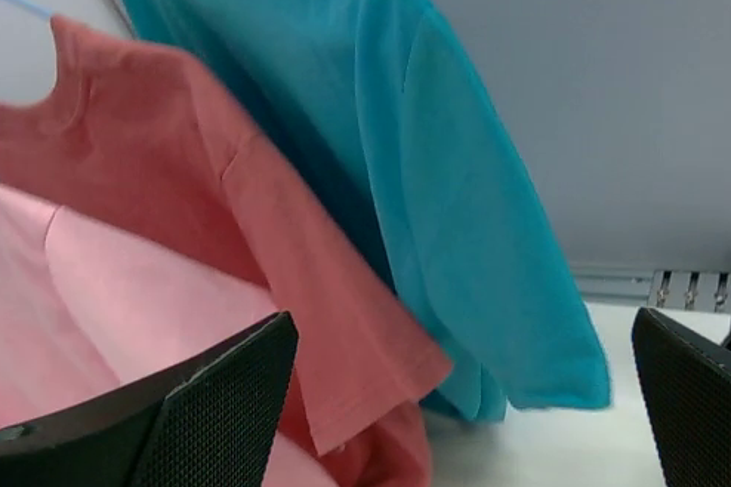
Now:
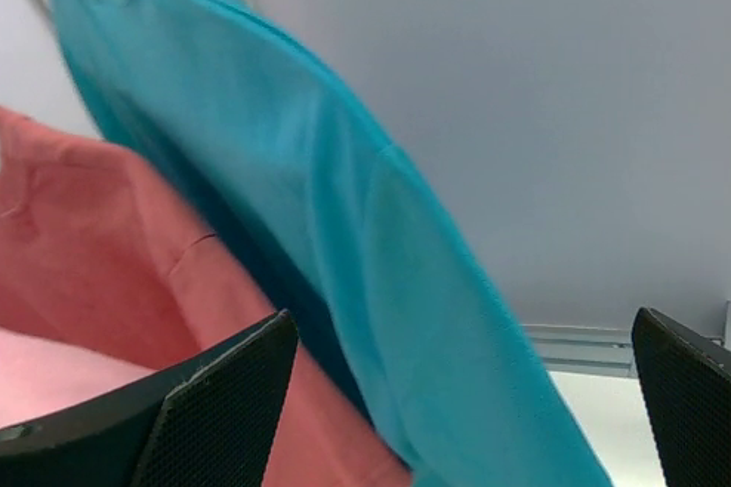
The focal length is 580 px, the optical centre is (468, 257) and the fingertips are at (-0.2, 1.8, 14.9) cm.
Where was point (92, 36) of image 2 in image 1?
out of view
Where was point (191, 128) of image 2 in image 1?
[240, 13]
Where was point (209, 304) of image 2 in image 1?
[260, 201]
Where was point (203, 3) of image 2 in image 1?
out of view
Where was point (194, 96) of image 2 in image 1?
out of view
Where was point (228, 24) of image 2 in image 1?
out of view
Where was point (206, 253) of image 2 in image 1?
[258, 151]
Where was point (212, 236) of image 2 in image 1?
[262, 133]
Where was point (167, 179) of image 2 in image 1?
[220, 77]
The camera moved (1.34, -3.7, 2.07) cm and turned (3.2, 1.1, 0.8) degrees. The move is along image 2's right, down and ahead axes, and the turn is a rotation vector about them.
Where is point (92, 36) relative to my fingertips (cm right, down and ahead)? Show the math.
In image 1: out of view, so can't triangulate
Depth: about 28.8 cm
Right of the camera: about -18.9 cm
Down from the camera: about -11.2 cm
Offset = (right, down, depth) - fingertips = (-18.9, -11.2, 28.8) - (-0.2, 1.8, 14.9) = (-18.7, -13.0, 13.9) cm
Would closing now pinch that exact spot? no
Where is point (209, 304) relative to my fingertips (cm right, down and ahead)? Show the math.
In image 1: (260, 201)
Lens distortion: small
Without the rotation = (260, 201) rotated by (-3.2, -1.1, -0.8) degrees = (248, 236)
Disparity in y = 236 - 304 = -68 px
Pixels from centre = 236 - 257 = -21 px
Depth = (focal length * move down - pixels from centre * move ahead) / disparity = (580 * (-3.7) - (-21) * 2.07) / (-68) = (-2146 - (-43.47)) / (-68) = -2102.53 / (-68) = 30.9 cm
Right of the camera = (x - centre x) * depth / focal length = (209 - 468) * 30.9 / 580 = -13.8 cm
Down from the camera = (y - centre y) * depth / focal length = (304 - 257) * 30.9 / 580 = 2.5 cm
Offset = (right, down, depth) - fingertips = (-13.8, 2.5, 30.9) - (-0.2, 1.8, 14.9) = (-13.6, 0.7, 16.0) cm
Would closing now pinch that exact spot? no
